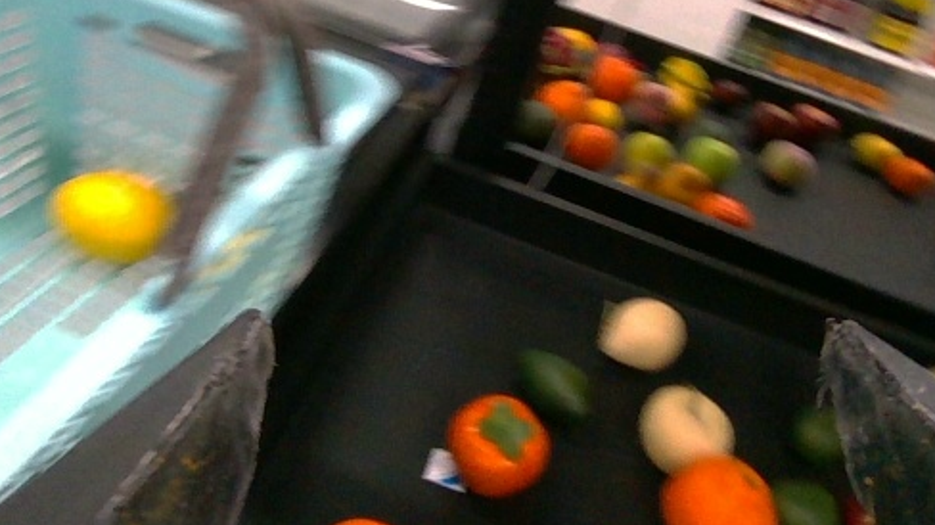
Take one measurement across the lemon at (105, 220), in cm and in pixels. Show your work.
Real size ≈ 6.8 cm
Opposite edges: (88, 256), (131, 170)
Size in the image = √((131 - 88)² + (256 - 170)²) = 96 px
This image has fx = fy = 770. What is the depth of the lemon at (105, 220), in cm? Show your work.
Depth = focal length · real size / size in the image = 770 · 6.8 / 96 = 54.5 cm
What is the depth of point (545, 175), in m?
1.087
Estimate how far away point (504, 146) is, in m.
1.024
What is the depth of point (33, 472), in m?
0.250
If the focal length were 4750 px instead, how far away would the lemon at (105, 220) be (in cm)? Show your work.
Depth = focal length · real size / size in the image = 4750 · 6.8 / 96 = 336.5 cm
